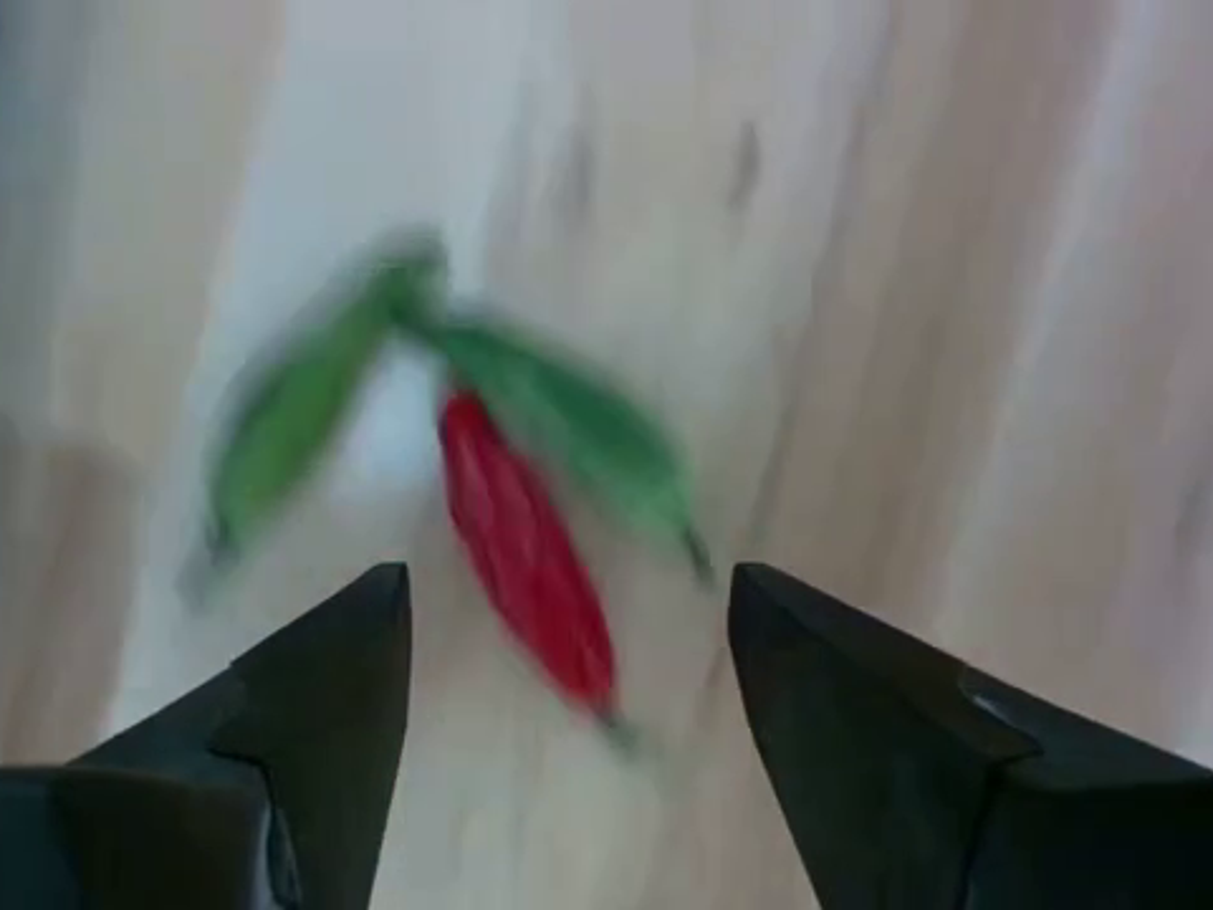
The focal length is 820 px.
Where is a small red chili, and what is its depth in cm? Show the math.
Location: (526, 549)
Endpoints: (450, 397), (598, 718)
Size in pixels = √((598 − 450)² + (718 − 397)²) = 353 px
Physical size ≈ 5.8 cm
Depth = focal length × physical size / size in pixels = 820 × 5.8 / 353 = 13.5 cm
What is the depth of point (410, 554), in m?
0.136
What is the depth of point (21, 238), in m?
0.137
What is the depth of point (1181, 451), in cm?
12.9
